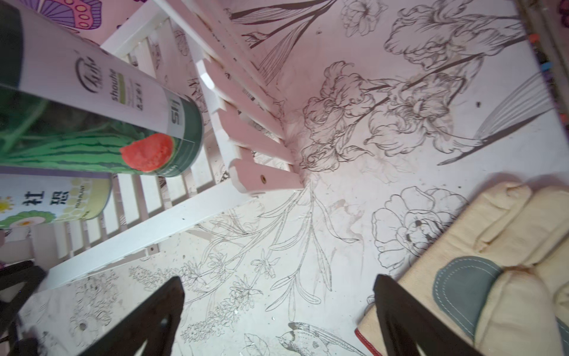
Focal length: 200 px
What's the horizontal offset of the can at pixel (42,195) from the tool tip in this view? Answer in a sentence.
Relative to the jaws, the side-to-side position of the can at pixel (42,195) is 20.9 centimetres to the left.

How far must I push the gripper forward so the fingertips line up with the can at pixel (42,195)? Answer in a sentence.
Along the tool axis, the can at pixel (42,195) sits beyond the tool tip by 8.4 centimetres.

